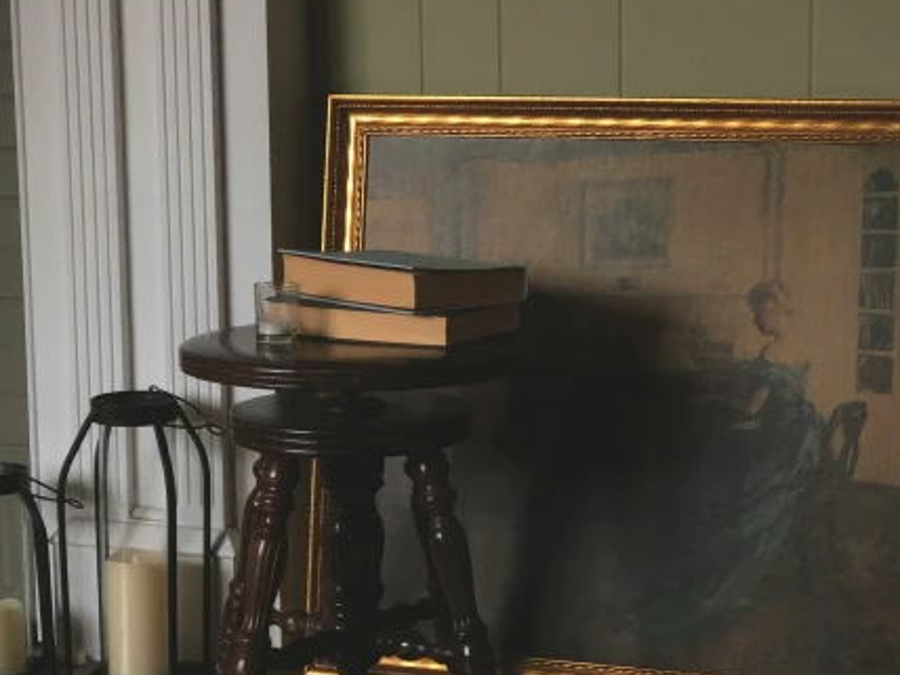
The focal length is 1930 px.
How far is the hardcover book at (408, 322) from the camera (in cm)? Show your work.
Edge pixels: (296, 321), (517, 328)
True size: about 35.0 cm
Size in pixels = sqrt((517 - 296)^2 + (328 - 321)^2) = 221 px
Depth = focal length * true size / size in pixels = 1930 * 35.0 / 221 = 305.7 cm
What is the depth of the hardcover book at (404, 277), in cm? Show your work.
Edge pixels: (281, 269), (525, 294)
True size: about 39.1 cm
Size in pixels = sqrt((525 - 281)^2 + (294 - 269)^2) = 245 px
Depth = focal length * true size / size in pixels = 1930 * 39.1 / 245 = 308.0 cm
